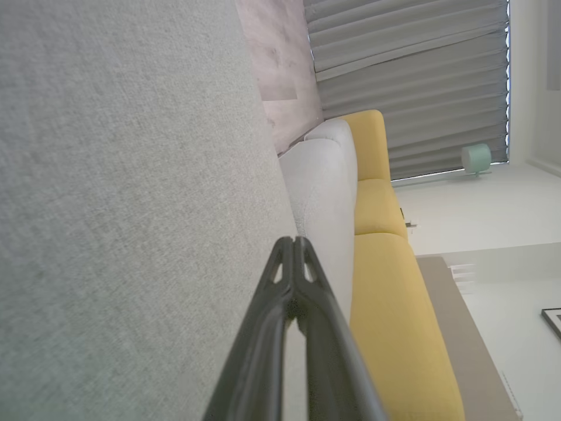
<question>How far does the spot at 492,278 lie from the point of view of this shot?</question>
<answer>The spot at 492,278 sits 184.1 cm from the camera.</answer>
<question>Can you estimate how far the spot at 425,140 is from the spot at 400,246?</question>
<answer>A string stretched from the spot at 400,246 to the spot at 425,140 would measure 241.7 cm.</answer>
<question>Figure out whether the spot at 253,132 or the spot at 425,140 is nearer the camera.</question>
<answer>Looking at the spot at 425,140 and the spot at 253,132, the camera sits closer to the spot at 253,132.</answer>
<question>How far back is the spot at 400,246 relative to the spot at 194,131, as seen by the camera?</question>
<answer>The distance from the camera to the spot at 400,246 exceeds that to the spot at 194,131 by 134.8 cm.</answer>
